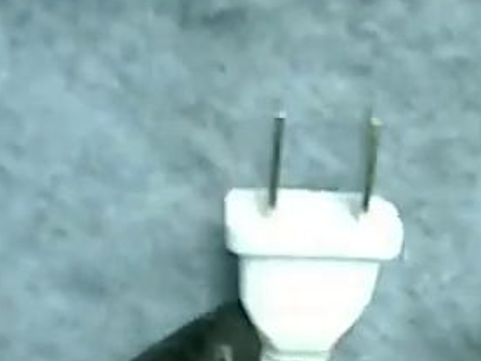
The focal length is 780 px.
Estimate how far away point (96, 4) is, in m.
0.103
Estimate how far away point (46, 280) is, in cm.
11.7
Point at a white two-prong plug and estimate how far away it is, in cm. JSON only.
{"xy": [315, 250], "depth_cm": 10.7}
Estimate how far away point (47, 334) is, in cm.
12.0
